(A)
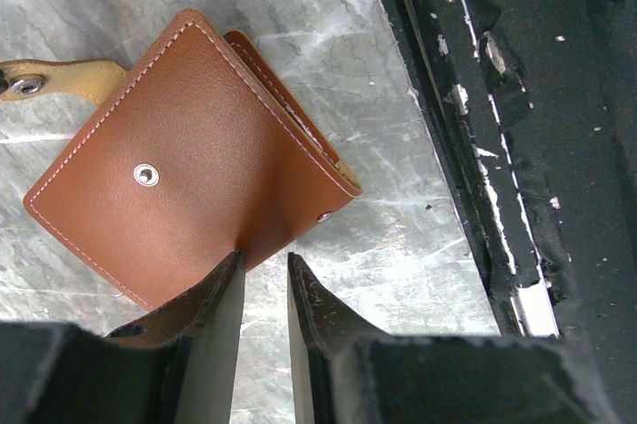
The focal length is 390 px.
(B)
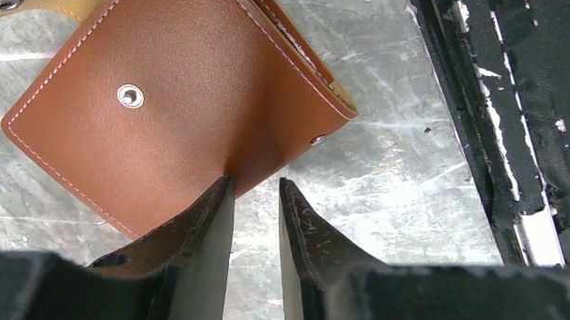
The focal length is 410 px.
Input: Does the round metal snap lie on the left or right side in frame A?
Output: Left
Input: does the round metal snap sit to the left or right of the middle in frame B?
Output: Left
